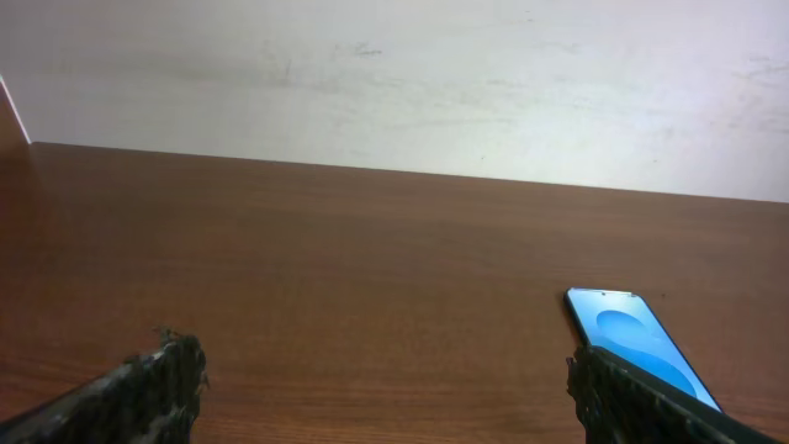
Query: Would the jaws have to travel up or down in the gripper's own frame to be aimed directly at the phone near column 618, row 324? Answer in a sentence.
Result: To aim directly at the phone near column 618, row 324, the end effector must shift, in its own frame, down.
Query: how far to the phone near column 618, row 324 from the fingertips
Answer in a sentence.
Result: The Euclidean distance from the gripper fingertips to the phone near column 618, row 324 is 32.9 cm.
